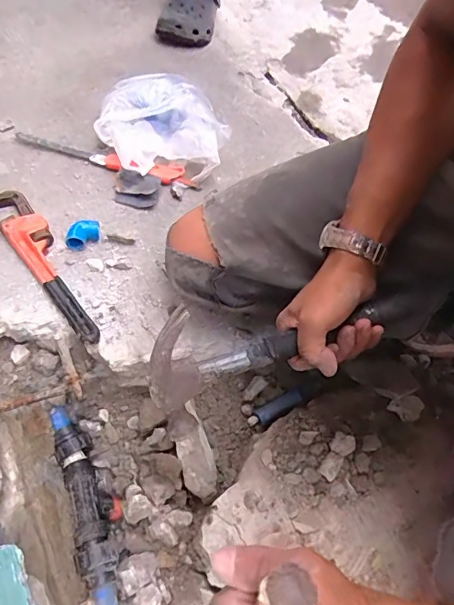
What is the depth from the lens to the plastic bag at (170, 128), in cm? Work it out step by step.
Opposite edges: (93, 130), (230, 130)
True size across the line of sight ≈ 22.4 cm
Size in pixels = 230 − 93 = 137 px
Focal length ≈ 440 px
Depth = focal length × true size / size in pixels = 440 × 22.4 / 137 = 71.9 cm
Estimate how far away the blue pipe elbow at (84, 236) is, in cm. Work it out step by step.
Opposite edges: (66, 235), (100, 235)
True size across the line of sight ≈ 4.8 cm
Size in pixels = 100 − 66 = 34 px
Depth = focal length × true size / size in pixels = 440 × 4.8 / 34 = 62.1 cm
